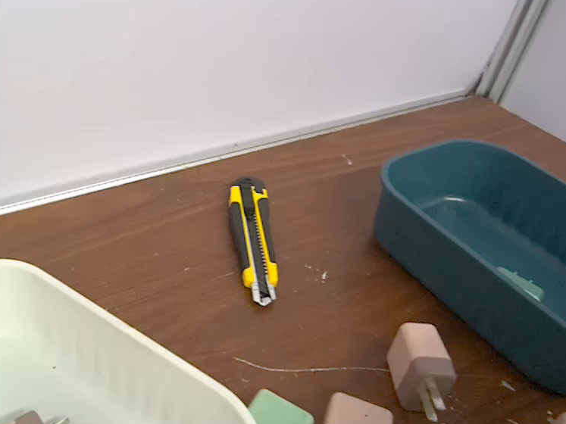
From where the camera is, is pixel (136, 316) the more distant one compared to pixel (39, 210)? No
How far does pixel (462, 409) lie from the point of view of this shot? Roughly is fine. 39 cm
How far would I have to move to get from pixel (461, 125) to pixel (151, 29) in a straight line? Roughly is fine. 45 cm
